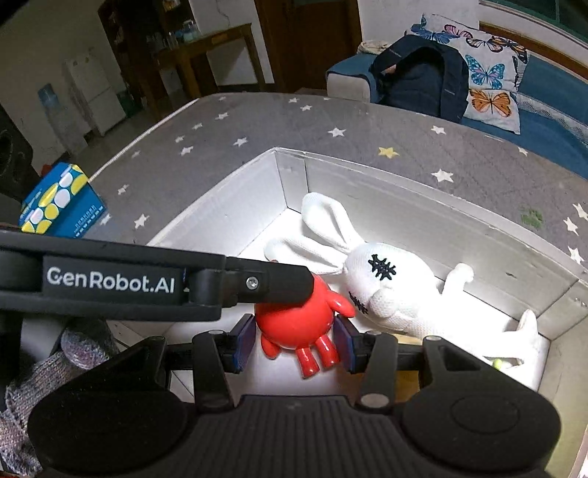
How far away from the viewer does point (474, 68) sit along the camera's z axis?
84.2cm

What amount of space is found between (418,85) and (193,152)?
0.95 m

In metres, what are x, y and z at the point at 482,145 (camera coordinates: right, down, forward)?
(0.260, -0.150, 0.287)

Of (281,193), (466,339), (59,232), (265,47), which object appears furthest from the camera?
(265,47)

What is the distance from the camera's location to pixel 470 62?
0.84 m

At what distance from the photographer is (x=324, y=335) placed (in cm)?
13.4

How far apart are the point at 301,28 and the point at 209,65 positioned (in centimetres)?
112.6

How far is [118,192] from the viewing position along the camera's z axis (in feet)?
1.23

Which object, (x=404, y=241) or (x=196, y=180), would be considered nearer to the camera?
(x=404, y=241)

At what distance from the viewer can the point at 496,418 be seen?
4.0 cm

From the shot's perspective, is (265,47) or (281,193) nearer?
(281,193)

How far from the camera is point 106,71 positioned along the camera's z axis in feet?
8.63

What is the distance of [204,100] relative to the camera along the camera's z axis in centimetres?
57.3

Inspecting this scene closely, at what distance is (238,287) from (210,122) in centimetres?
46.4

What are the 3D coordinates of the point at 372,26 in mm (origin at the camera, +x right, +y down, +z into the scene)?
(515, -1491, 1264)

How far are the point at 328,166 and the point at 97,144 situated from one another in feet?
13.83

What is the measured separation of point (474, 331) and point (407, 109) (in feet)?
3.57

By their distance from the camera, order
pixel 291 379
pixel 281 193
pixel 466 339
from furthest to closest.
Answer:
1. pixel 281 193
2. pixel 291 379
3. pixel 466 339

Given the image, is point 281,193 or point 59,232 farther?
point 59,232

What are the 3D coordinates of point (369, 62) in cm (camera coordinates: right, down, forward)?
(33.7, -84.4, 95.1)

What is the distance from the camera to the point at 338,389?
6.12 inches

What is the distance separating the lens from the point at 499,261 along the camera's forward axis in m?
0.14

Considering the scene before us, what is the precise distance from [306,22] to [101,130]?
3260mm
